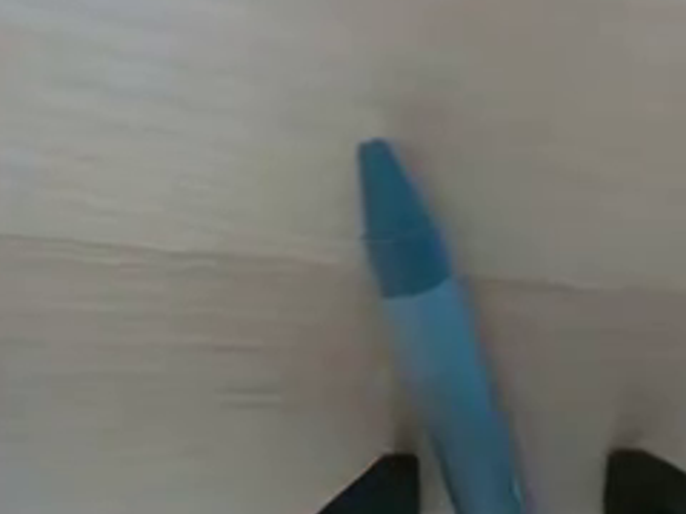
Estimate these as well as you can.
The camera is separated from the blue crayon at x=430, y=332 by 10.0 centimeters.
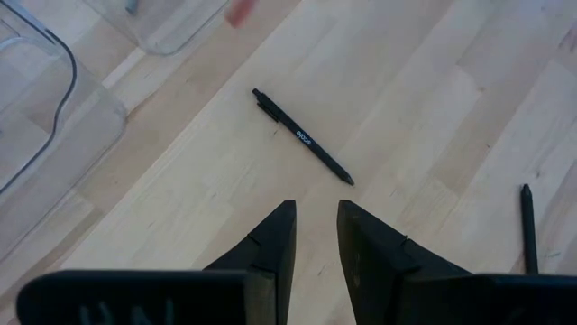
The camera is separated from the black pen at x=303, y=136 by 31.3 centimeters.
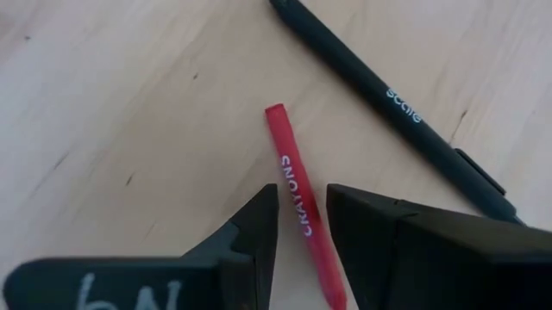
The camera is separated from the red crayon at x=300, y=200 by 10.5 centimeters.
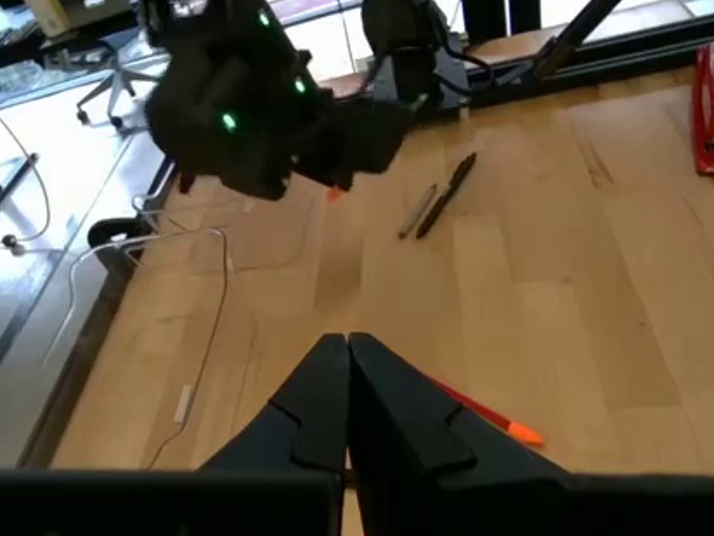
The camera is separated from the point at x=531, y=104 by 71.7 centimeters.
